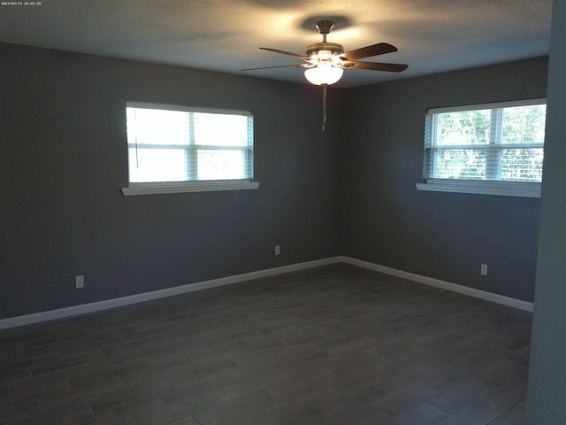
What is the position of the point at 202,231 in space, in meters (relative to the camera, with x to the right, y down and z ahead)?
(-0.91, 0.22, 4.86)

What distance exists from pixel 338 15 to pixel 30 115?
9.01 feet

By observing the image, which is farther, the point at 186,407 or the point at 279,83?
the point at 279,83

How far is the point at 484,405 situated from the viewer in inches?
103

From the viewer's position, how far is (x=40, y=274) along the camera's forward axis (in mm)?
3852

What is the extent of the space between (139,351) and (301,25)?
274 centimetres

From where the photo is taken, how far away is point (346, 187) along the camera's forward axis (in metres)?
6.09

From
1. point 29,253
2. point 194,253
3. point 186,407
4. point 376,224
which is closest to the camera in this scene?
point 186,407

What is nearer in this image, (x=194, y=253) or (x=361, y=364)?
(x=361, y=364)

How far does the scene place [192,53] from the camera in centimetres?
389

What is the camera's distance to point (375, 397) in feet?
8.80

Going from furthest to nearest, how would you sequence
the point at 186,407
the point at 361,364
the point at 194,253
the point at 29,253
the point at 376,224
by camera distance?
1. the point at 376,224
2. the point at 194,253
3. the point at 29,253
4. the point at 361,364
5. the point at 186,407

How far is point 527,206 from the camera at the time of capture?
13.8ft

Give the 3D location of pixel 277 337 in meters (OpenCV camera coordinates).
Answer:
(-0.05, 1.06, 3.59)

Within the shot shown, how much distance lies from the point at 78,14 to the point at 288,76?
8.83 feet

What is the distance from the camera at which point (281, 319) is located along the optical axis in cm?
400

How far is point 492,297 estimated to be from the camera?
178 inches

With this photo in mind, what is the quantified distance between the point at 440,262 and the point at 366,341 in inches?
76.4

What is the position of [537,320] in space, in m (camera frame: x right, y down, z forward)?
(0.53, 0.22, 0.89)

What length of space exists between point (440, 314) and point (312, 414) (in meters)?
2.14

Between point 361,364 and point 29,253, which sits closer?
point 361,364

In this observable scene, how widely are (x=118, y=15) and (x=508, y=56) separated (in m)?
3.41

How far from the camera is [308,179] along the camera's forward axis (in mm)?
5762
